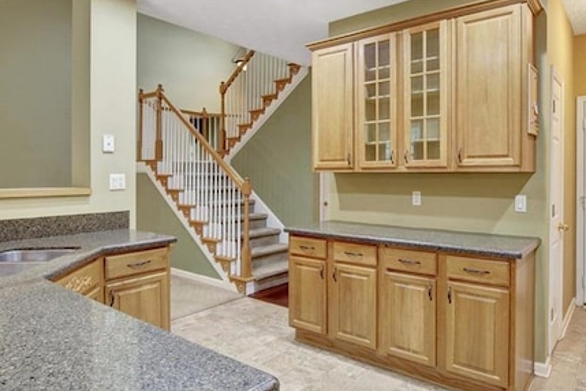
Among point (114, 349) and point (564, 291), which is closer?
point (114, 349)

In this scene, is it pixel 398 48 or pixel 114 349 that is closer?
pixel 114 349

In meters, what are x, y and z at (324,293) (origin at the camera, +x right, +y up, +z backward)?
(0.24, -0.72, -3.16)

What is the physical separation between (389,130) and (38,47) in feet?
13.9

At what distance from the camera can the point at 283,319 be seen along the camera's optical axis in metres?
3.96

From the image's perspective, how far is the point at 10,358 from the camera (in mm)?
1030

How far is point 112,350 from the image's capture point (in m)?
1.07

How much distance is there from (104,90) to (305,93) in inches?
130

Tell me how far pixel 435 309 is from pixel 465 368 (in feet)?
1.18

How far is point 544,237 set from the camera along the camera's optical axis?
8.95 feet

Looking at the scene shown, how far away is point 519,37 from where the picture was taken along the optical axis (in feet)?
8.11

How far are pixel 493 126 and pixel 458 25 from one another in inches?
28.9

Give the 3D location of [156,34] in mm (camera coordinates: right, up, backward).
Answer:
(-2212, 2629, -6771)

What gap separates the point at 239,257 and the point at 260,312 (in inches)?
34.2

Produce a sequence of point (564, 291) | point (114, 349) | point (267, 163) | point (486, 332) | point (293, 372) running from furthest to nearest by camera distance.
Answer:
point (267, 163), point (564, 291), point (293, 372), point (486, 332), point (114, 349)

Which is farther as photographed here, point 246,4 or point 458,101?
point 246,4

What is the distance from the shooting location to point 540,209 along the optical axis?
107 inches

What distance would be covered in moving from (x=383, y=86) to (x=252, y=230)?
3176mm

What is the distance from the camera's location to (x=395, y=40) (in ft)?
9.90

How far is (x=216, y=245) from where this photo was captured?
16.6 ft

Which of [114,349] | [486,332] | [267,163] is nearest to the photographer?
[114,349]

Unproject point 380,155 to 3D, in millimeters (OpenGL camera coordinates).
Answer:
(686, 319, -3206)

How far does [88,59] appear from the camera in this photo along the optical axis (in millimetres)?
3018
